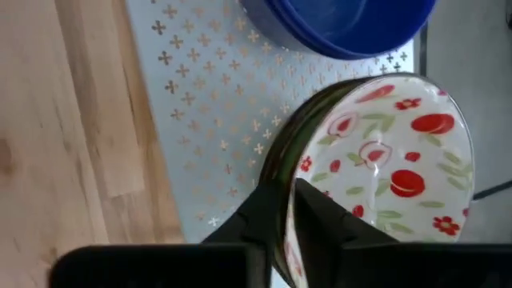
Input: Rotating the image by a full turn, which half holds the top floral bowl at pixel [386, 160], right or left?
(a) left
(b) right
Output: b
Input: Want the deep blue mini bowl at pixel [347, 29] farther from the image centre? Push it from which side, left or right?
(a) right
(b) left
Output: b
